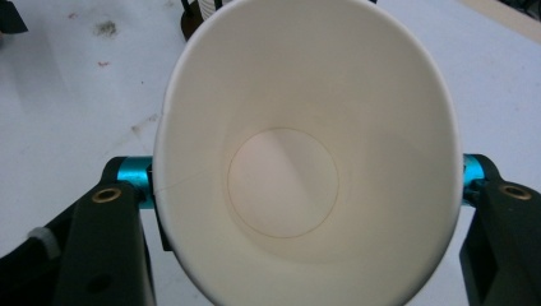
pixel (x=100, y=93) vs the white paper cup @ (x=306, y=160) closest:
the white paper cup @ (x=306, y=160)
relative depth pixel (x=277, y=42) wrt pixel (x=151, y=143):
-13.8 cm
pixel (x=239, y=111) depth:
9.5 cm
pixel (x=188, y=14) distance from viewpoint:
28.4 cm
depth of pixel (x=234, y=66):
8.4 cm
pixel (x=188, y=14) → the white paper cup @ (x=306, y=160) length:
24.6 cm
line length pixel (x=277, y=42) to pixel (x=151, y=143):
17.1 cm
